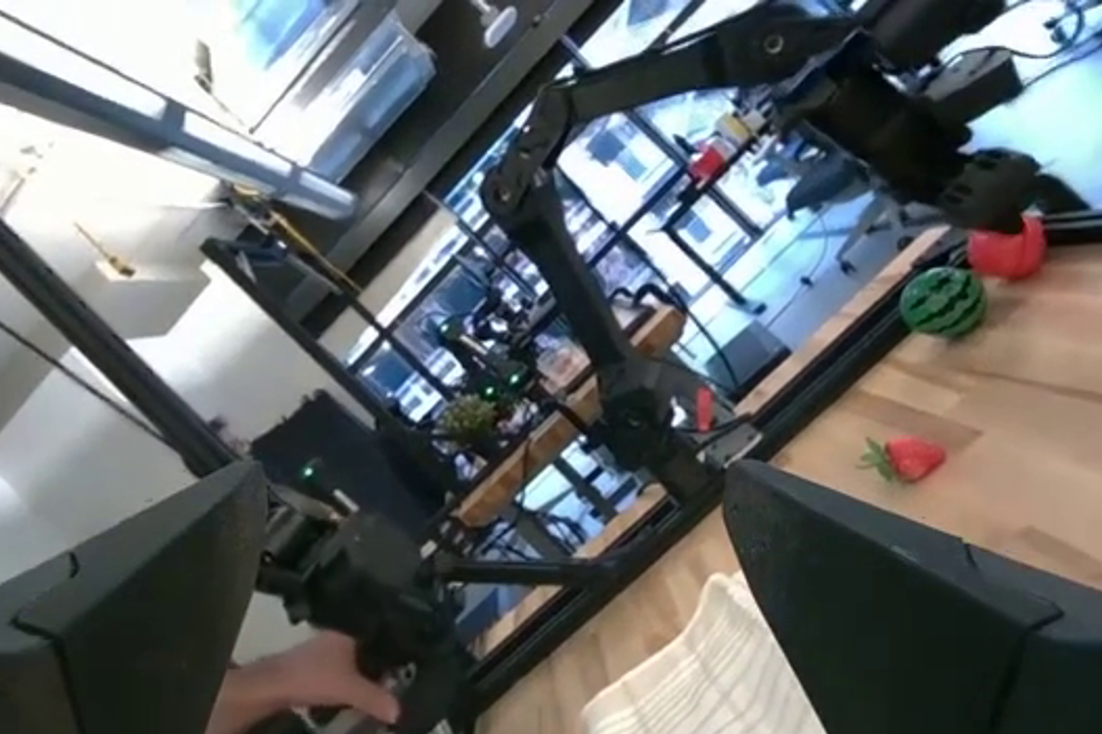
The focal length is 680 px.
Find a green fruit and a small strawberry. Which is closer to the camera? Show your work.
Green fruit: at (944, 302), depth ≈ 57.3 cm
Small strawberry: at (906, 461), depth ≈ 48.7 cm
Comparison: 48.7 < 57.3
Closer to the camera: small strawberry
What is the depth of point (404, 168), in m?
4.113
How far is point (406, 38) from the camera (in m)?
3.868
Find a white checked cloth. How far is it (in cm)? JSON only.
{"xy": [712, 699], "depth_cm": 45.3}
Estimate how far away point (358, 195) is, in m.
4.196
